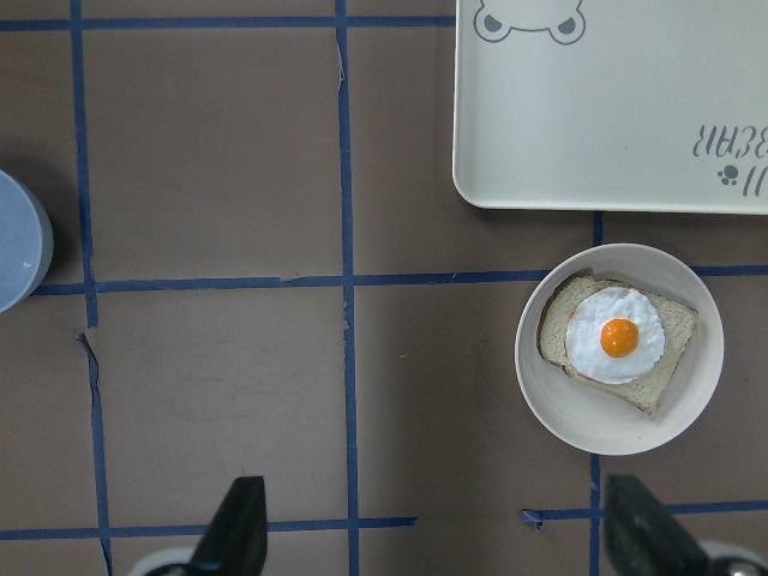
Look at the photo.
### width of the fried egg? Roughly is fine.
4 in

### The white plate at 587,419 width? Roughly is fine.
8 in

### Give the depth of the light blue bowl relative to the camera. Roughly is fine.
20 in

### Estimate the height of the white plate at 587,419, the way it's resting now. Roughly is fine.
1 in

